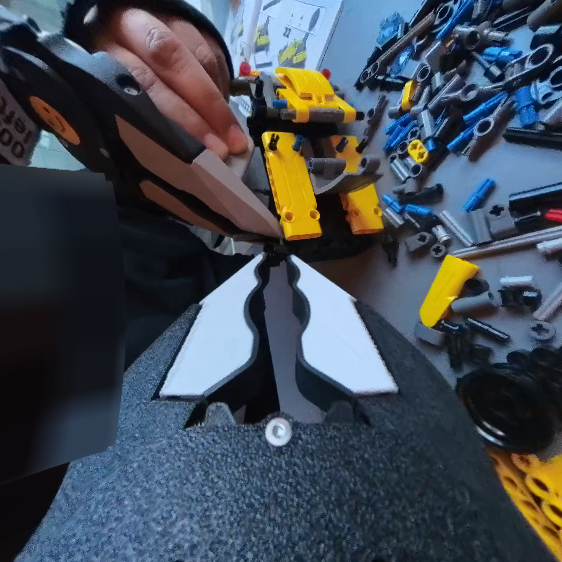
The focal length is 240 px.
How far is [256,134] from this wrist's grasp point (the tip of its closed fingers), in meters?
0.084

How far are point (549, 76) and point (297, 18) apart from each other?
10.06 inches

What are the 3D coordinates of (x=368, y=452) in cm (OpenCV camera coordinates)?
(1.8, 3.5, 4.8)

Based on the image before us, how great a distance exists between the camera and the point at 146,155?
127 millimetres

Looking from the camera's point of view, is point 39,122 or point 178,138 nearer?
point 178,138

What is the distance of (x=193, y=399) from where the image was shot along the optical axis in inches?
2.45

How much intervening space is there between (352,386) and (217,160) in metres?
0.123

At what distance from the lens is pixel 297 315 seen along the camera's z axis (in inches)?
4.52

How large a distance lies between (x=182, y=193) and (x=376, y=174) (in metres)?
0.117

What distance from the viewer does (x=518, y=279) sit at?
0.101 metres

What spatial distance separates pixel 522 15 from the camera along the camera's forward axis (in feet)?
0.332

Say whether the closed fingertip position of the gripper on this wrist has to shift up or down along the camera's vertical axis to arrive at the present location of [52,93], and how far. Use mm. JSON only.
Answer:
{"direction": "up", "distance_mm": 77}

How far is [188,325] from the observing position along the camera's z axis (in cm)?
8.4

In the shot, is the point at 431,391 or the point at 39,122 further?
the point at 39,122

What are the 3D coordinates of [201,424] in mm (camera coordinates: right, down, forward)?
(-20, 37, 61)

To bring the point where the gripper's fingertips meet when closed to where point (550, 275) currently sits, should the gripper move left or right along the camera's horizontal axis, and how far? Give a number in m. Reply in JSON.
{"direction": "right", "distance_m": 0.110}

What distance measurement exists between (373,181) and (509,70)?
0.216ft

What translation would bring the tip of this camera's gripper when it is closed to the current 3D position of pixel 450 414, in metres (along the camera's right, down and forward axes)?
(0.043, 0.047, -0.094)

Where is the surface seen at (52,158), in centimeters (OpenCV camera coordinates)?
(-216.7, -115.8, 223.4)

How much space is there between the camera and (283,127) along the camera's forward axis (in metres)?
0.151

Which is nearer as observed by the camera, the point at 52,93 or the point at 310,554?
the point at 310,554

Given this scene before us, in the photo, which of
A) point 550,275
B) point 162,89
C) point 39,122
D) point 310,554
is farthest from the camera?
point 39,122

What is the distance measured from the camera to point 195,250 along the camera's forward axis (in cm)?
43.0

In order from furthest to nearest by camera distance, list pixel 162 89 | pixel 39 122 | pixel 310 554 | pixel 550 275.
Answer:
pixel 39 122, pixel 162 89, pixel 550 275, pixel 310 554

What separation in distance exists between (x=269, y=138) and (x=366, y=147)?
0.254ft

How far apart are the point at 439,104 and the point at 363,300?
122 mm

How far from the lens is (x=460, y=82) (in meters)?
0.118
